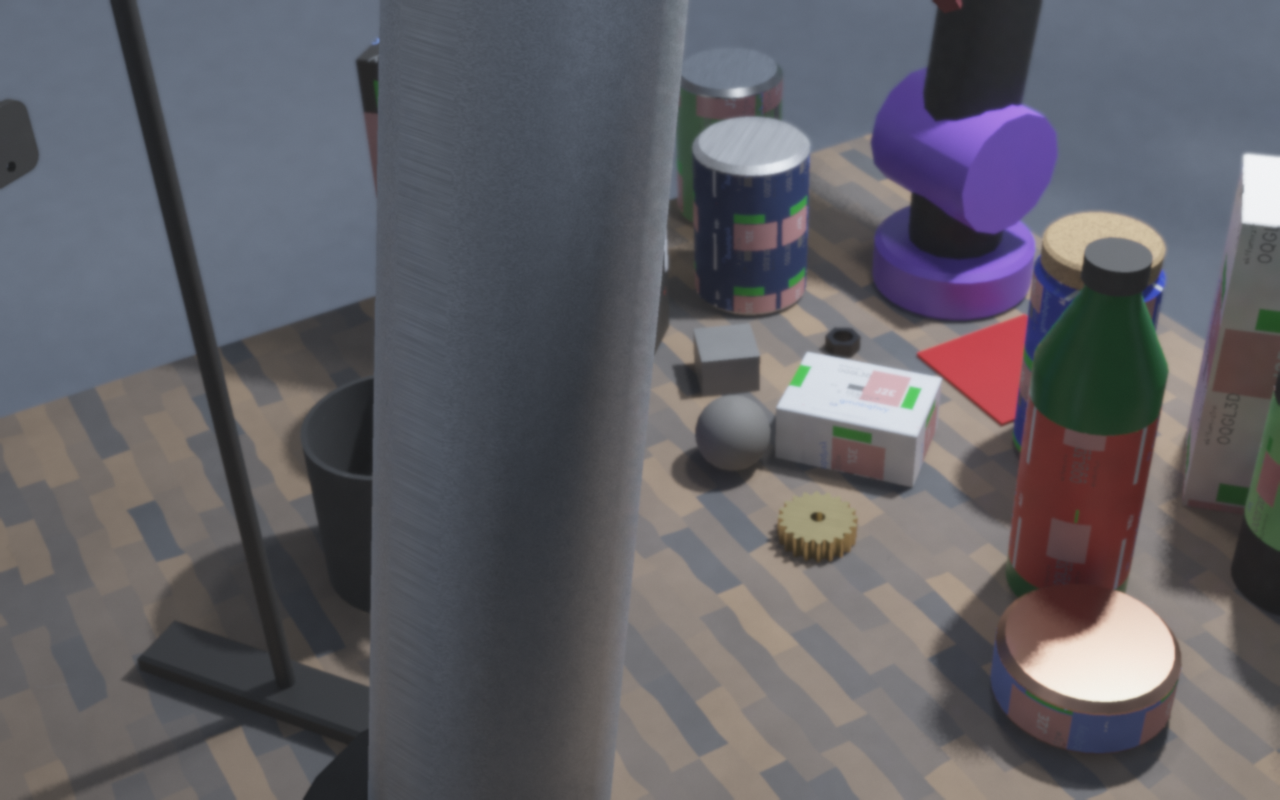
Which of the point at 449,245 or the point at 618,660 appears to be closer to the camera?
the point at 449,245

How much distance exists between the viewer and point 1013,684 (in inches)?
29.34

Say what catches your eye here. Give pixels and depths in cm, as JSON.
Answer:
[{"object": "box", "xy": [858, 418], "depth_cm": 89.5}, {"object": "ball", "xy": [732, 432], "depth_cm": 89.3}]

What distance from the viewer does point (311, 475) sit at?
805 mm

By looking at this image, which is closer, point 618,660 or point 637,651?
point 618,660

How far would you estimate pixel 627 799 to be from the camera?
2.405 feet

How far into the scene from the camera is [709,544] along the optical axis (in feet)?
2.858

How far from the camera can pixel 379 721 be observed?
0.479 m

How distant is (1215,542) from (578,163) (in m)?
0.586

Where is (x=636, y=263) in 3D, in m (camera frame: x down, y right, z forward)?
(-0.035, -0.001, 0.409)

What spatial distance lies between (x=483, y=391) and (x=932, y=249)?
2.197 feet

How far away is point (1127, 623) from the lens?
2.502 ft

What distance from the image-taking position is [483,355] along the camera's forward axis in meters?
0.406

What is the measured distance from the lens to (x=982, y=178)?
0.973 meters

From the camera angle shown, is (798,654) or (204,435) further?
(204,435)

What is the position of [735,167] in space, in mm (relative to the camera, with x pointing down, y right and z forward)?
(-142, 58, 985)

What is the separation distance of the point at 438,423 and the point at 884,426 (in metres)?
0.507

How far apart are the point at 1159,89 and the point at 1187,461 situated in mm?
2643
